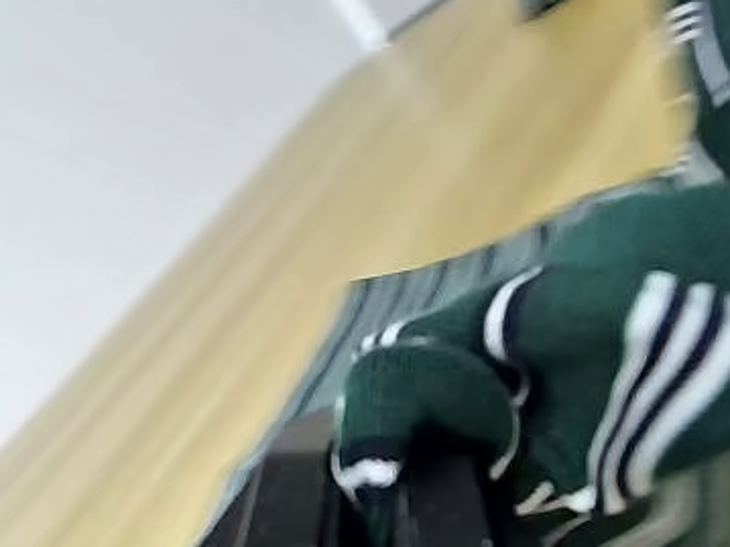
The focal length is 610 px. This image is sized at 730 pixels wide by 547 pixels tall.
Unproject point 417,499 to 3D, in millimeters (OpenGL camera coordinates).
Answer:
(6, -24, -63)

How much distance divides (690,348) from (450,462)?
0.03 m

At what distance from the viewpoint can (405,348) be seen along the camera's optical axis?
0.233 feet

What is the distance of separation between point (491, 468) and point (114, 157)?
80.4 cm

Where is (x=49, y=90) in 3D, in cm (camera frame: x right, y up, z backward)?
(-36.9, 21.1, -75.0)

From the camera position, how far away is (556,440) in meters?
0.08

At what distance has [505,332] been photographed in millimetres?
76

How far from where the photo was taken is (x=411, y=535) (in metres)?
0.06

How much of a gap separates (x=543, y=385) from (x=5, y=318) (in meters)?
0.74

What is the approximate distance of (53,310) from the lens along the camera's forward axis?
71.3 centimetres

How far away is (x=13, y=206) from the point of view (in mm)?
704

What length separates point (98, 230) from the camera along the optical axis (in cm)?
75.7

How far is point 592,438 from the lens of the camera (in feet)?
0.25

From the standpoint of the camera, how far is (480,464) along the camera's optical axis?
0.220 ft

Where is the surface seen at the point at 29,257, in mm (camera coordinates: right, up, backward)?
(-382, 17, -706)
